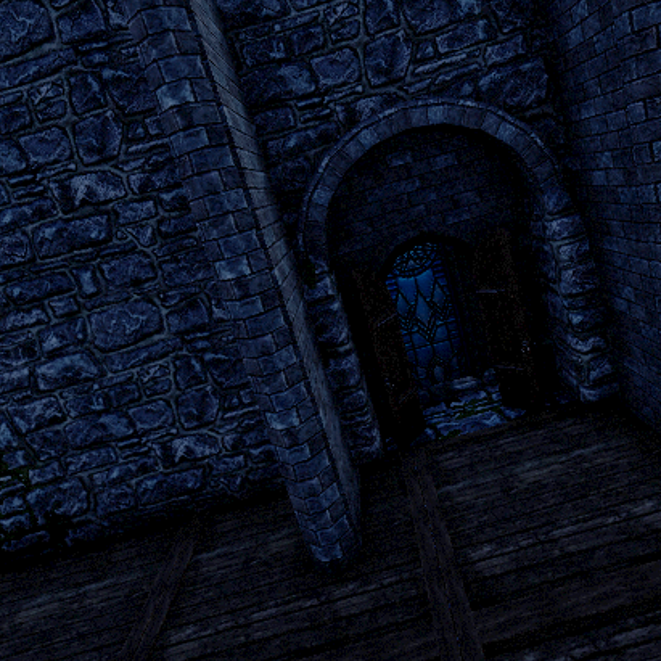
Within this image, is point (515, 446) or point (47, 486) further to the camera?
point (47, 486)

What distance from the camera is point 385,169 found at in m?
6.68

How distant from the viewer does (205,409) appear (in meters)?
6.98

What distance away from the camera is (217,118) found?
440 centimetres

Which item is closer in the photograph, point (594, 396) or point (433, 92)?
point (433, 92)

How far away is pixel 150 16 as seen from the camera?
4.08 metres

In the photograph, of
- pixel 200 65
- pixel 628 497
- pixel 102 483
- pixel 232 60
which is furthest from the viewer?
pixel 102 483

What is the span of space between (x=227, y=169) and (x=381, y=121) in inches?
89.2

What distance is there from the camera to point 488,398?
7.94 metres

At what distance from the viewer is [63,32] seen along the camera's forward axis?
5.81 meters

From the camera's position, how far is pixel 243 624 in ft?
17.1

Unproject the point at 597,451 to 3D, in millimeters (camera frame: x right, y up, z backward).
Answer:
(3144, -1395, -5867)

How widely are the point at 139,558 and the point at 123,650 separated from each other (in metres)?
1.52

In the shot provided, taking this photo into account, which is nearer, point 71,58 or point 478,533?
point 478,533

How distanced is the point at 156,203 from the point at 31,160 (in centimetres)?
148

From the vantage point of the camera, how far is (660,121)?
416 cm

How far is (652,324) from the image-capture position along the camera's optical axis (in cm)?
515

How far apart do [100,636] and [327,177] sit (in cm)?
542

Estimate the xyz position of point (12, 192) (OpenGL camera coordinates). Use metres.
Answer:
(-3.70, 1.66, -6.33)

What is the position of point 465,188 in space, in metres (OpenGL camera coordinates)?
(1.85, 1.94, -6.71)

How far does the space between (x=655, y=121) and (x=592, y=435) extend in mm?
3722

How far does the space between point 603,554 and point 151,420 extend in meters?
5.42

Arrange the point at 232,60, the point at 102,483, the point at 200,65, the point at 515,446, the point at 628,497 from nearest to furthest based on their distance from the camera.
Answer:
1. the point at 200,65
2. the point at 628,497
3. the point at 232,60
4. the point at 515,446
5. the point at 102,483
